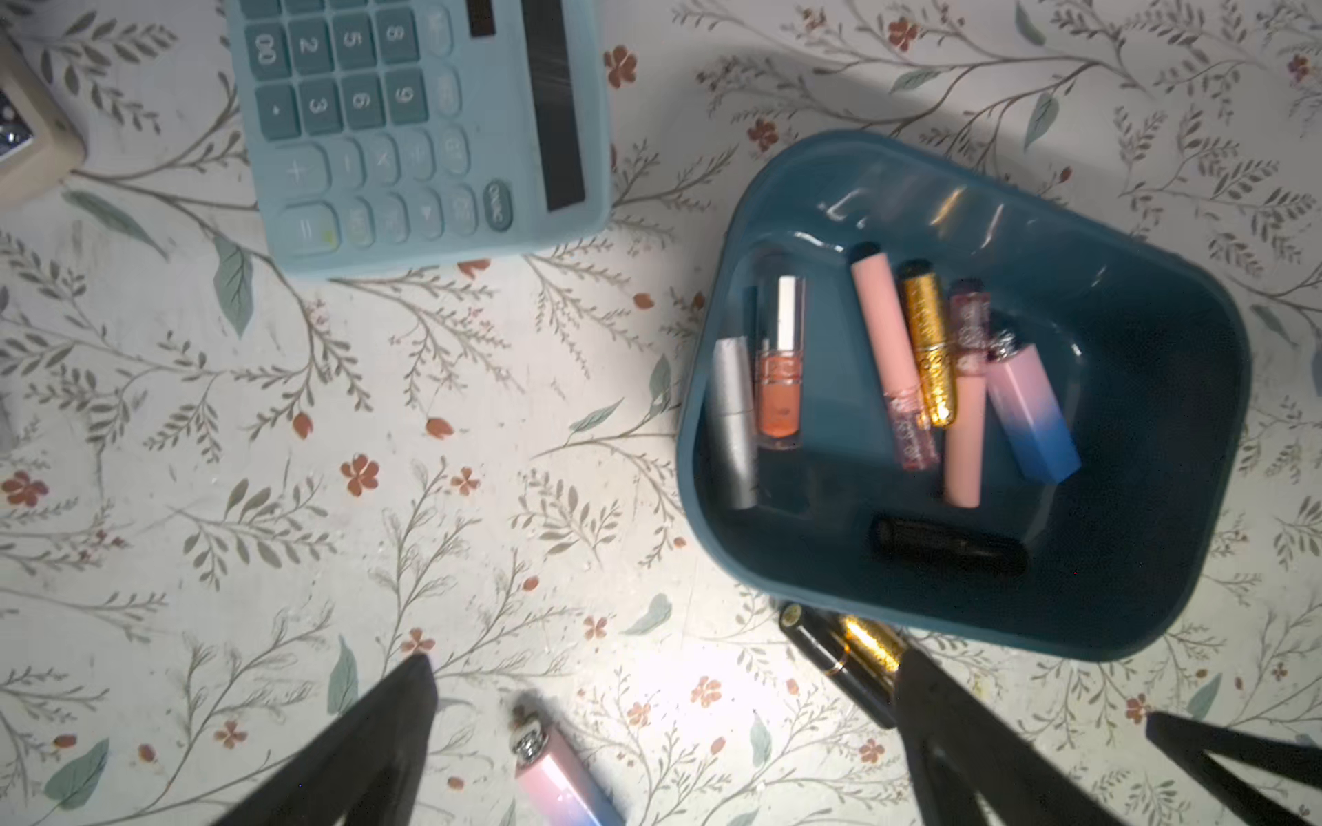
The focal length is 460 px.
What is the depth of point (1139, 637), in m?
0.20
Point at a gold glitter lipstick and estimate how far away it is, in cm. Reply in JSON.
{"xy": [925, 308], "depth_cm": 22.9}
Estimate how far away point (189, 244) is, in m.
0.20
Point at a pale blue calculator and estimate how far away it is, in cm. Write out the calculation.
Location: (424, 113)
Opposite edges: (247, 141), (607, 110)
Apparent size = √((607 − 247)² + (141 − 110)²) = 361 px
Physical size ≈ 14.5 cm
Distance = focal length × physical size ÷ apparent size = 460 × 14.5 ÷ 361 = 18.5 cm
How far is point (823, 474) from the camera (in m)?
0.24
